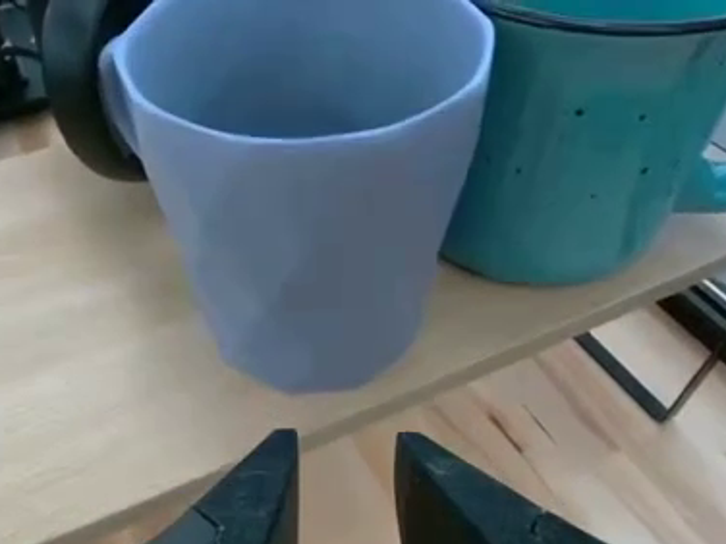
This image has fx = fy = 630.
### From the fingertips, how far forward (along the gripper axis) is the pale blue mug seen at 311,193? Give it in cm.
4.5 centimetres along the approach axis.

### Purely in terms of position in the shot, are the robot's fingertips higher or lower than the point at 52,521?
In the shot, the robot's fingertips appear higher than the point at 52,521.

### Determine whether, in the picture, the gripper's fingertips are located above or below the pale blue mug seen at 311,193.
In the picture, the gripper's fingertips are below the pale blue mug seen at 311,193.

